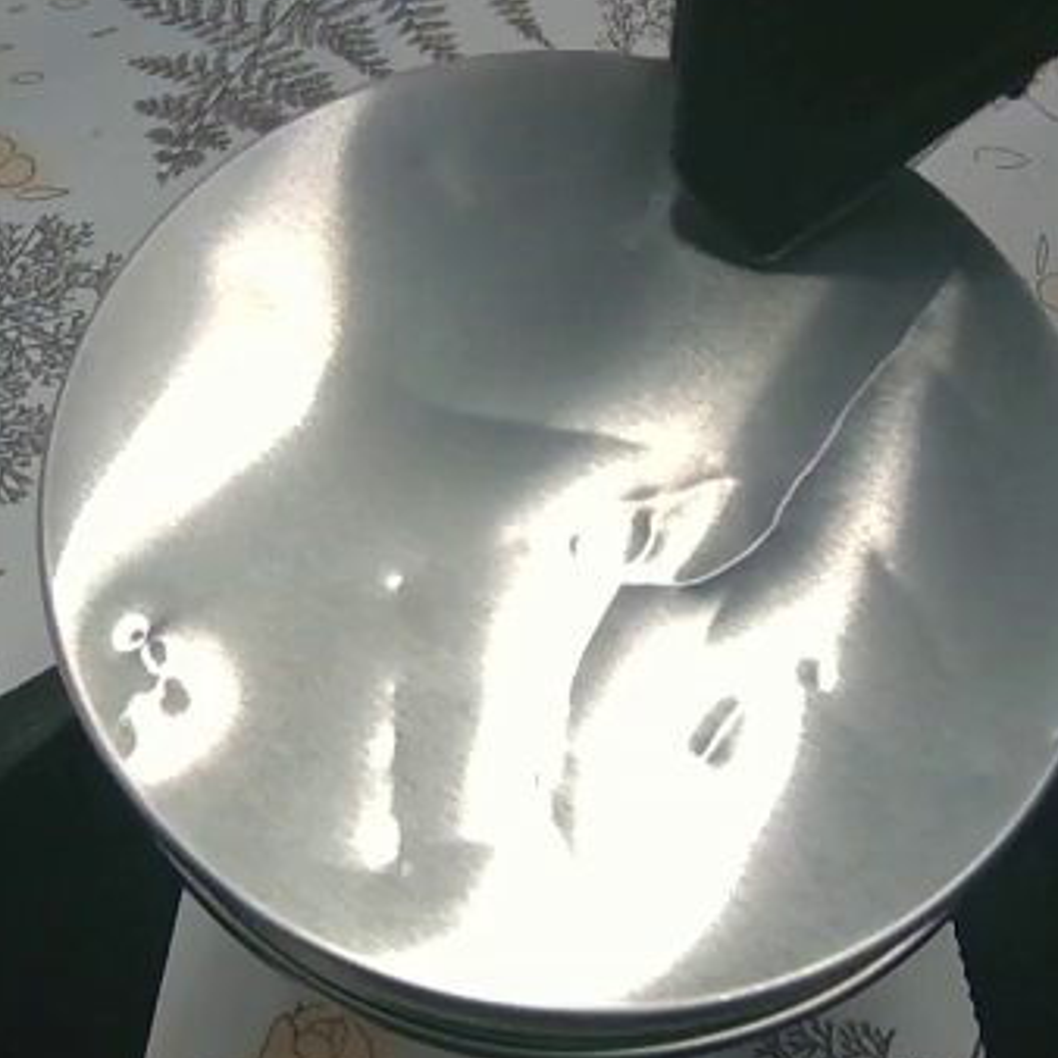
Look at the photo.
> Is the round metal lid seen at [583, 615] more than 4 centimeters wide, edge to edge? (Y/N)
Y
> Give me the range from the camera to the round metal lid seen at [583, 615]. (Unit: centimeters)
8.7 centimeters
